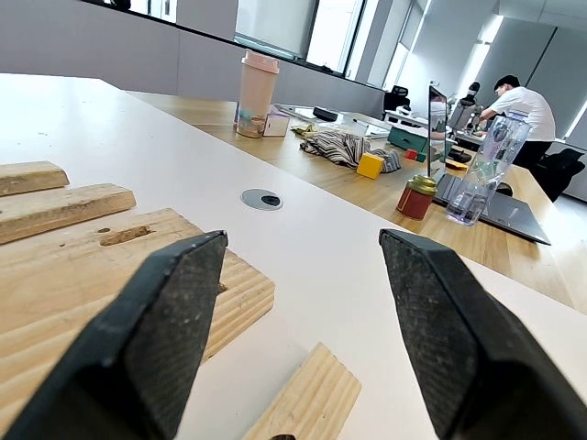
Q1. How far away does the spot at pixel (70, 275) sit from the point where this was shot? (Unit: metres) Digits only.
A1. 0.167

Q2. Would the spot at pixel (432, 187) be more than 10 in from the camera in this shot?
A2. yes

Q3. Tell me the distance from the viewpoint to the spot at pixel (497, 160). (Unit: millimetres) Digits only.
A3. 459

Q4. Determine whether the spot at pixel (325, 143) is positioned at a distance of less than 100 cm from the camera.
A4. yes

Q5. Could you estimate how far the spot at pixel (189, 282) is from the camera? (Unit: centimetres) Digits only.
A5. 7.3

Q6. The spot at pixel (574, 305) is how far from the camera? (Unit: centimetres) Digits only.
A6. 34.3

